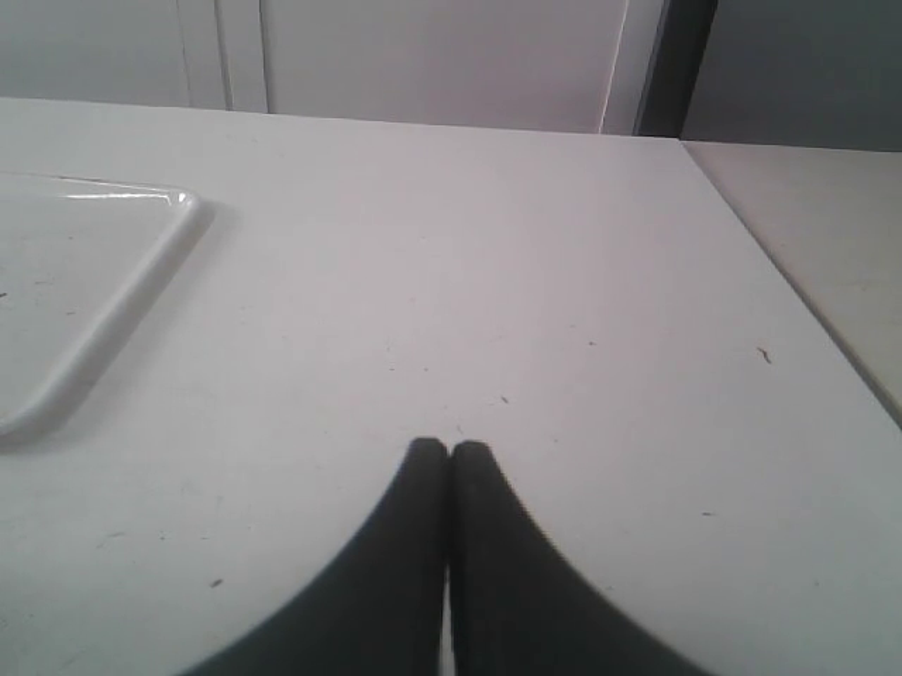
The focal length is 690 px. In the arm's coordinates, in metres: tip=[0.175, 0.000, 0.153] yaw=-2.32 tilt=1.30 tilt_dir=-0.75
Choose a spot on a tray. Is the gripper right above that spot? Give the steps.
Tray: at (99, 302)
Going straight down, the gripper lands: below the picture
Offset right in the picture ≈ -0.206 m
Offset up in the picture ≈ 0.269 m
Picture right, in the arm's axes = (cos(yaw), sin(yaw)) = (cos(-2.32), sin(-2.32)) = (-0.681, -0.732)
Picture up, in the arm's axes = (-sin(yaw), cos(yaw)) = (0.732, -0.681)
Move = offset right * picture right + offset up * picture up = -0.206 * (-0.681, -0.732) + 0.269 * (0.732, -0.681) = (0.337, -0.032) m
Goal = tip + move = (0.175, 0.000) + (0.337, -0.032) = (0.512, -0.032) m
Length of the move = sqrt(0.337^2 + (-0.032)^2) = 0.339 m
Lined up (within 0.02 m)? 0.339 >= 0.02, so no
